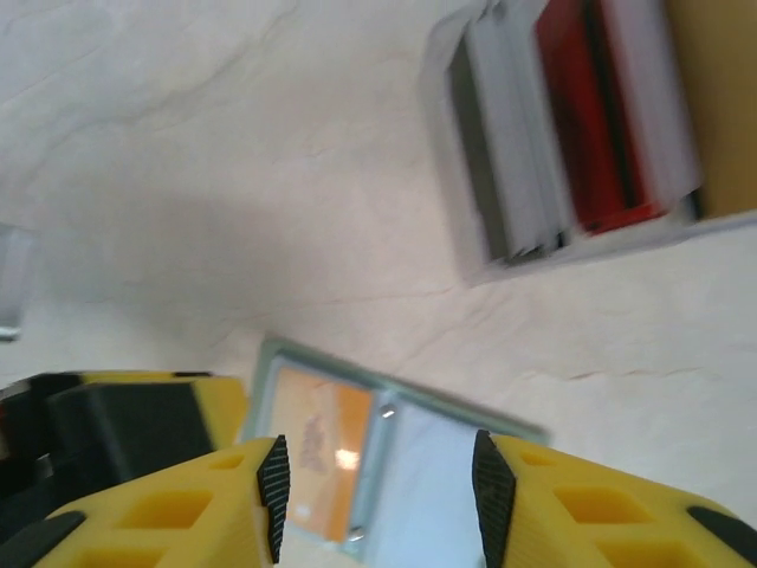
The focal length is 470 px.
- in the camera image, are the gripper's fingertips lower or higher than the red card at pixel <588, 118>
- Lower
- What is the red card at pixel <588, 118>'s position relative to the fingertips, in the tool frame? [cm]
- Right: 7.2 cm, then up: 5.4 cm, then forward: 10.1 cm
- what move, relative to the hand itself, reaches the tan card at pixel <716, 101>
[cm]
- Right: 10.0 cm, then up: 6.1 cm, then forward: 8.0 cm
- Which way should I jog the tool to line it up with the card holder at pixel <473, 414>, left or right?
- Right
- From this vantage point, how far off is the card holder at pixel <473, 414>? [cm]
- 22.9 cm
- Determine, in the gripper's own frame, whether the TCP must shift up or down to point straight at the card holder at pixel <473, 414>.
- Down
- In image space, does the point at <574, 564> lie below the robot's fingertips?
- Yes
